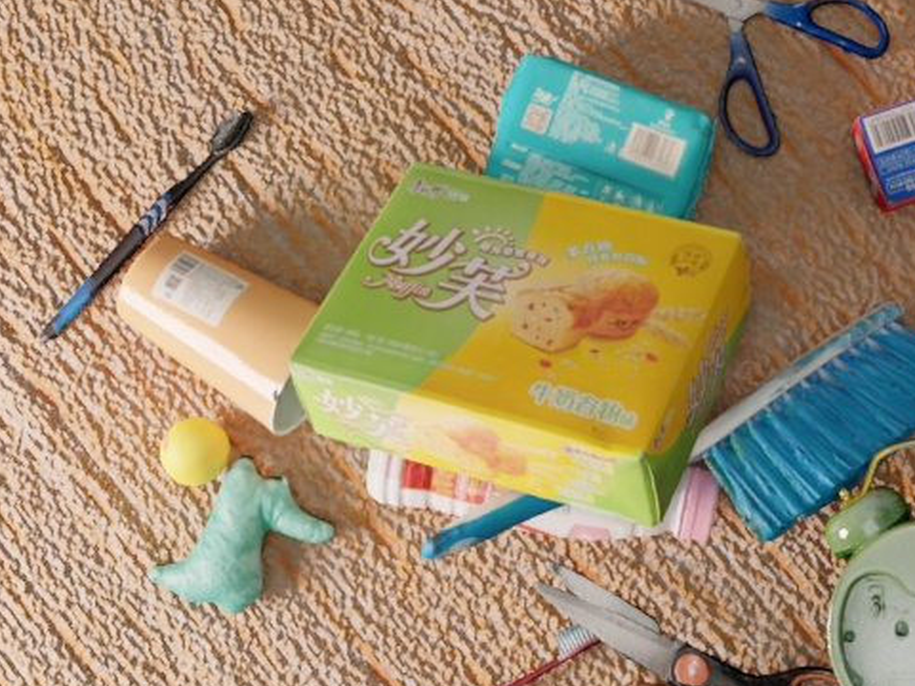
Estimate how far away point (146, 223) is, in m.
1.063
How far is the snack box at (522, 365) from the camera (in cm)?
95.5
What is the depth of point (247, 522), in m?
1.015
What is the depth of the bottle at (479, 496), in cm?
100.2
